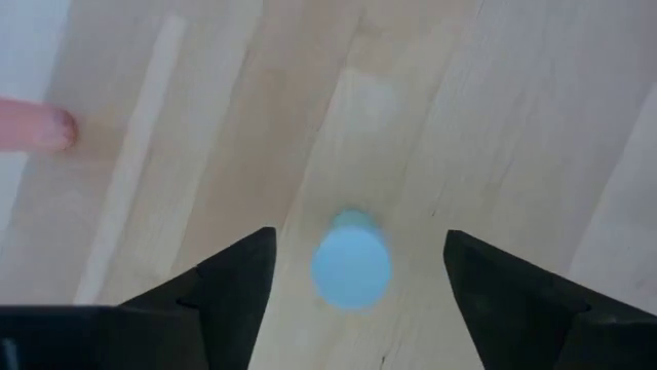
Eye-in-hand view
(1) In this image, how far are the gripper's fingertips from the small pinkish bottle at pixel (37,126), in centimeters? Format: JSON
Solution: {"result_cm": 15.9}
